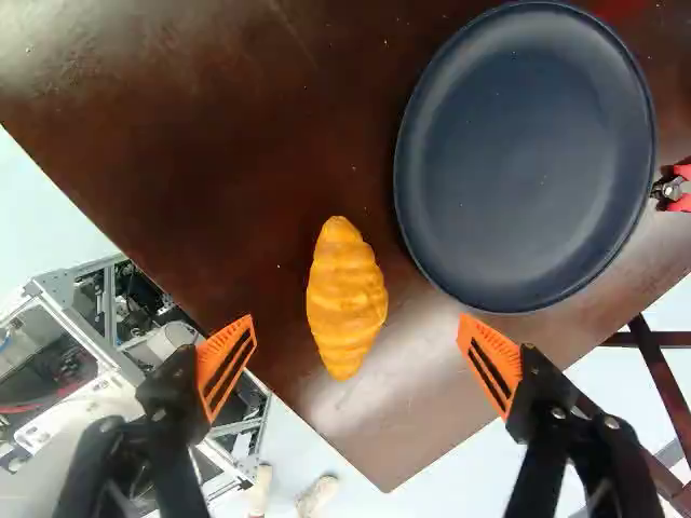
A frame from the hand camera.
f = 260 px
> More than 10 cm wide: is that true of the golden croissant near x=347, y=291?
No.
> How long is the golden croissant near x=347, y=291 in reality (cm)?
I'd say 14 cm.
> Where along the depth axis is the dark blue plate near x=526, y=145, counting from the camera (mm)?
Roughly 231 mm from the viewpoint.
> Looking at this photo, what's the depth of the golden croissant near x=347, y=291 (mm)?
Around 198 mm.
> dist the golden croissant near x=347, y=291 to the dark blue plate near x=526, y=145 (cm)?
Around 21 cm, point to point.
